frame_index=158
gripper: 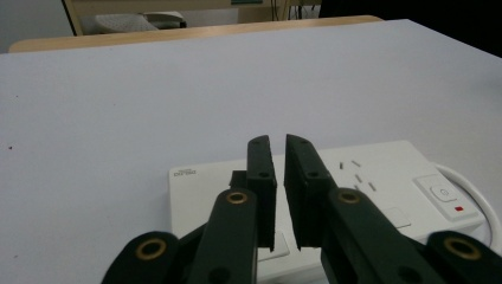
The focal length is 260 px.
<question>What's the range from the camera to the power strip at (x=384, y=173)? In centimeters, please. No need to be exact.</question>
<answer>about 20 cm</answer>
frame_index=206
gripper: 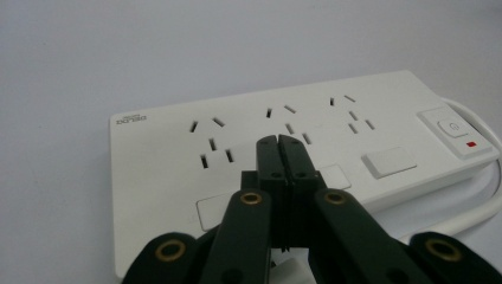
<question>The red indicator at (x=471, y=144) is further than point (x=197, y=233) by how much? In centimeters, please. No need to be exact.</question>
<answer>about 5 cm</answer>
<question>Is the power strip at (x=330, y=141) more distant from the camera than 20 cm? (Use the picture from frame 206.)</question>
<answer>no</answer>
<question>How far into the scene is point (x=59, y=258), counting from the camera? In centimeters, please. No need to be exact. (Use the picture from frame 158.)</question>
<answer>about 15 cm</answer>
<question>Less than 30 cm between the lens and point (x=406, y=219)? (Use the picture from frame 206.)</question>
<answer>yes</answer>
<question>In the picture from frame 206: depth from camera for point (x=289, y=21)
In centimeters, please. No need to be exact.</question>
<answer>about 28 cm</answer>
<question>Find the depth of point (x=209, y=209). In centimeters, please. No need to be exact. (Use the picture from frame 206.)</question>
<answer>about 11 cm</answer>
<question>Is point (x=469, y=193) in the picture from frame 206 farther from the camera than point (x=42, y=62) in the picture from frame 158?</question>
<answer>no</answer>
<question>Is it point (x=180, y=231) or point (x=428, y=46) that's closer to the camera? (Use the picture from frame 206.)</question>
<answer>point (x=180, y=231)</answer>
